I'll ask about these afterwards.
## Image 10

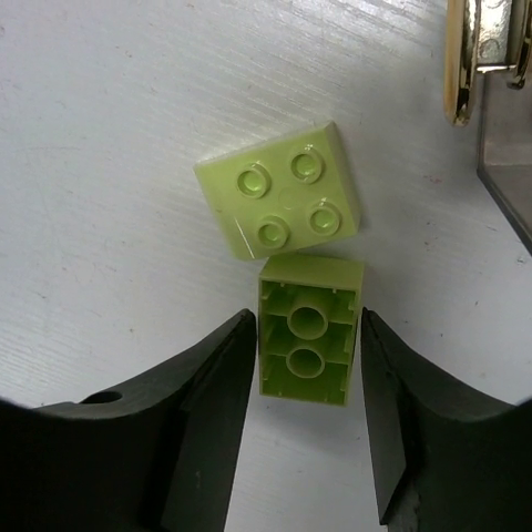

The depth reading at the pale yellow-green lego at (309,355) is 15 centimetres.
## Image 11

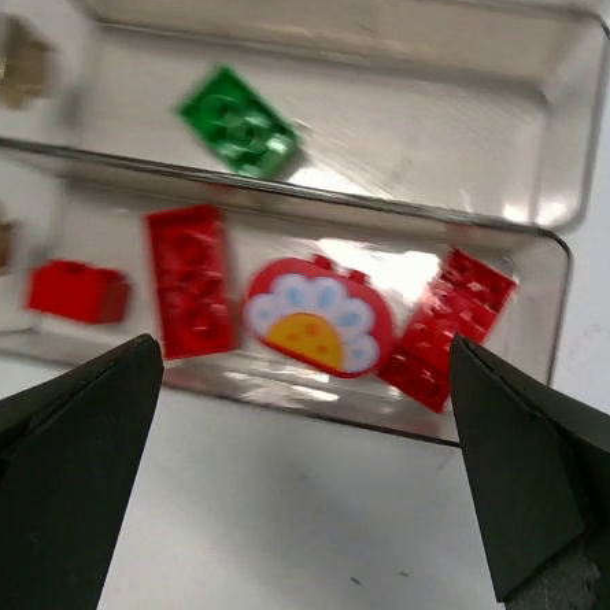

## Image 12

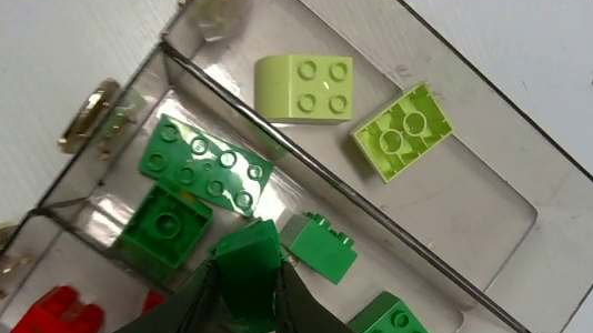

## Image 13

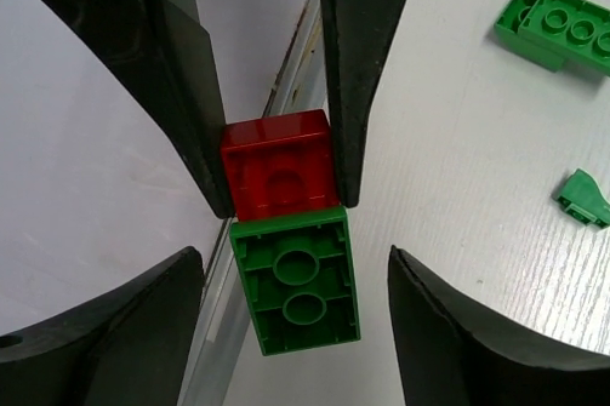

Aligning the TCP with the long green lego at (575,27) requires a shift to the right.
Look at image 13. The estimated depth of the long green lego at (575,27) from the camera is 28 centimetres.
